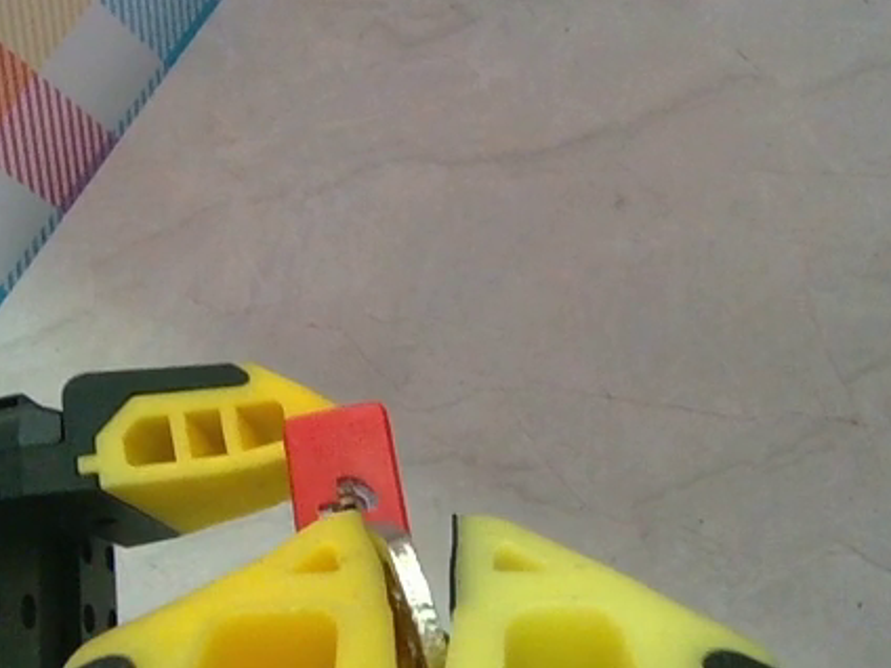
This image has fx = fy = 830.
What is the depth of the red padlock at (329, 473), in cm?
15.8
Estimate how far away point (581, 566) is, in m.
0.077
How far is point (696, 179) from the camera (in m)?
0.397
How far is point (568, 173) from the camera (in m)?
0.443
